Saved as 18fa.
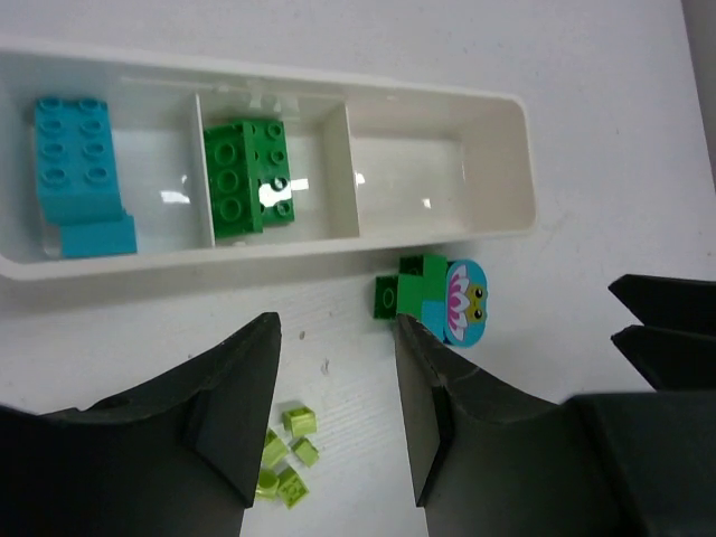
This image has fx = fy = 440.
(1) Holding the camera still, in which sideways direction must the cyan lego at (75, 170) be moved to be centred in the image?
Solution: right
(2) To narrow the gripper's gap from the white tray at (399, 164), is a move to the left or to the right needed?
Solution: right
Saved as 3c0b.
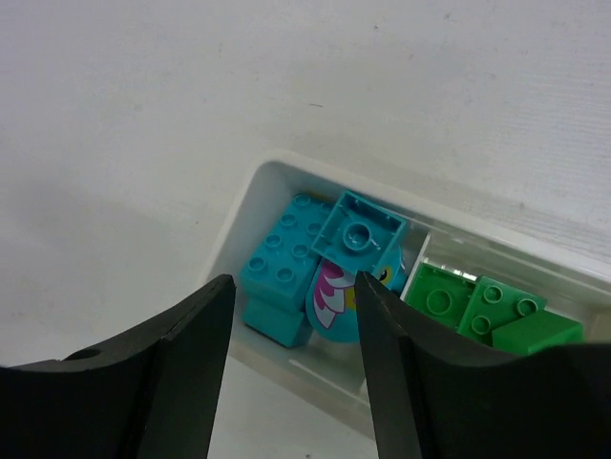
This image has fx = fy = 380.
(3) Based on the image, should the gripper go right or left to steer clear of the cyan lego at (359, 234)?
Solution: left
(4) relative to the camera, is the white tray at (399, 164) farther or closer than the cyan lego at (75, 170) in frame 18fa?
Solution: farther
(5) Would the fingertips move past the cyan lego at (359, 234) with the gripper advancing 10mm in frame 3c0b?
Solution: no
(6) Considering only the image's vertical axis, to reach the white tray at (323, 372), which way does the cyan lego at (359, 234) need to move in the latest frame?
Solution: down
